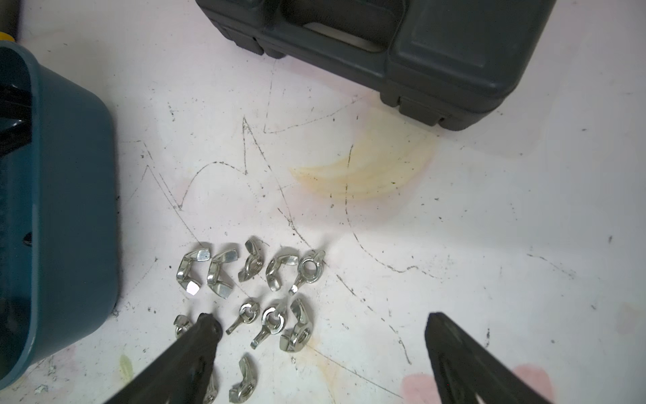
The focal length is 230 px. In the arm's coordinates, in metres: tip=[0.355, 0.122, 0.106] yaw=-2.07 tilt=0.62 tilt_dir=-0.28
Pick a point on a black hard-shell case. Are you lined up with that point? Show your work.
Black hard-shell case: at (454, 53)
Where the gripper would land if lowered straight down: (337, 281)
Error right in the image ≈ 0.068 m
Error up in the image ≈ 0.126 m
Image right, in the arm's axes = (cos(yaw), sin(yaw)) = (cos(-2.07), sin(-2.07)) = (-0.479, -0.878)
Image up, in the arm's axes = (-sin(yaw), cos(yaw)) = (0.878, -0.479)
Move = error right * image right + error up * image up = 0.068 * (-0.479, -0.878) + 0.126 * (0.878, -0.479) = (0.078, -0.120) m
Goal = tip + move = (0.355, 0.122) + (0.078, -0.120) = (0.433, 0.002) m
Length of the move = sqrt(0.078^2 + (-0.120)^2) = 0.143 m
Lined up (within 0.02 m)? 0.143 >= 0.02, so no
